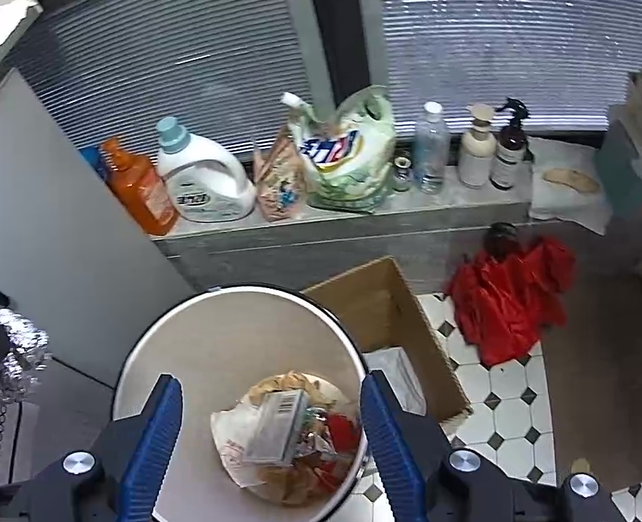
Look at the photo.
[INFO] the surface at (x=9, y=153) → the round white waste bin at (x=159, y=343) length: 0.35 meters
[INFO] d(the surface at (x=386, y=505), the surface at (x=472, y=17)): 1.00 meters
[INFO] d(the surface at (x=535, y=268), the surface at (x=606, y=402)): 0.43 meters
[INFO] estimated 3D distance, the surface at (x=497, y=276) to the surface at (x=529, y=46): 0.48 meters
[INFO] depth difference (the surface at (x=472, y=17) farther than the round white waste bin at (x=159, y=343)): 0.20 meters
